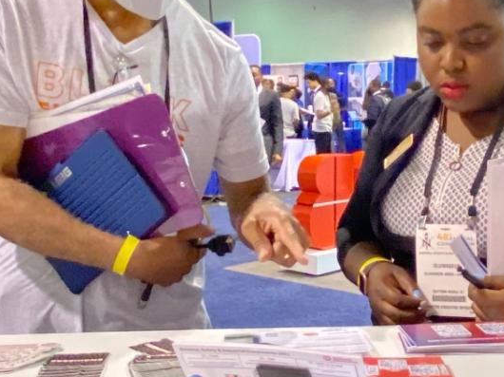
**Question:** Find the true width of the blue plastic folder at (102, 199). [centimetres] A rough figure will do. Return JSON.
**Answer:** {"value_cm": 22}

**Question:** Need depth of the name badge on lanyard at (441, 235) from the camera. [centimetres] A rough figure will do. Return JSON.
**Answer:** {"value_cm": 145}

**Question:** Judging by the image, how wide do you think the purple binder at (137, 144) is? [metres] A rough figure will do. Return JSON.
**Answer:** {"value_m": 0.22}

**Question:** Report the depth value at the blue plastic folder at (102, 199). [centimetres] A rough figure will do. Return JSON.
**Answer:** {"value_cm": 135}

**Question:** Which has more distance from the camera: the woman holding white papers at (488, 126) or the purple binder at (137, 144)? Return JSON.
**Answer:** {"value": "woman holding white papers"}

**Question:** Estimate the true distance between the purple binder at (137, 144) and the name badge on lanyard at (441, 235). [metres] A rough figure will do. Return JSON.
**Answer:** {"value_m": 0.46}

